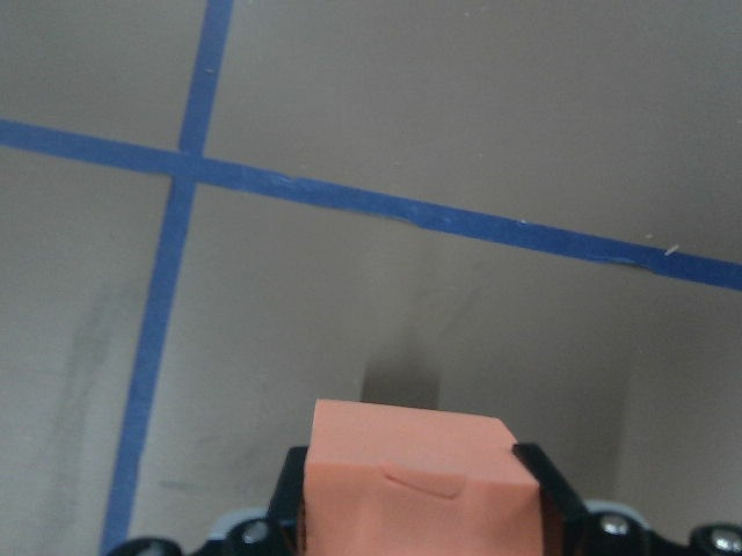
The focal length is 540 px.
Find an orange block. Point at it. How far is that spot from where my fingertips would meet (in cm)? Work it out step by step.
Where the fingertips would meet: pixel (412, 472), depth: about 16.0 cm
Orange block: pixel (402, 481), depth: about 13.3 cm
Forward = object depth - fingertip depth = 13.3 - 16.0 = -2.7 cm
Right of the fingertips: about -0.5 cm
Down from the fingertips: about -0.8 cm
Straight-line distance = sqrt(forward^2 + right^2 + down^2) = sqrt((-2.7)^2 + (-0.5)^2 + (-0.8)^2) = 2.9 cm
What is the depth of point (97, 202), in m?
0.206
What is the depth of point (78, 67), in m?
0.207
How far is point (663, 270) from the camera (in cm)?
20.5
